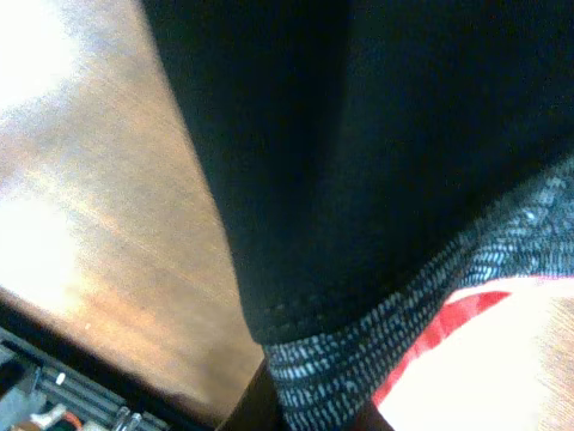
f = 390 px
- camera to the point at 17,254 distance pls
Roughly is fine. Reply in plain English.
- 34 cm or so.
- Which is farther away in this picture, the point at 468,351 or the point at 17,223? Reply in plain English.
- The point at 17,223, I'd say.
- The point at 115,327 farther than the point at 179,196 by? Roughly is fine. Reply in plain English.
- About 7 cm.
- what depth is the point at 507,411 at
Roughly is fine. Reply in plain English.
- I'd estimate 30 cm.
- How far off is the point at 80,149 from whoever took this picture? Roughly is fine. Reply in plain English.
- I'd estimate 29 cm.
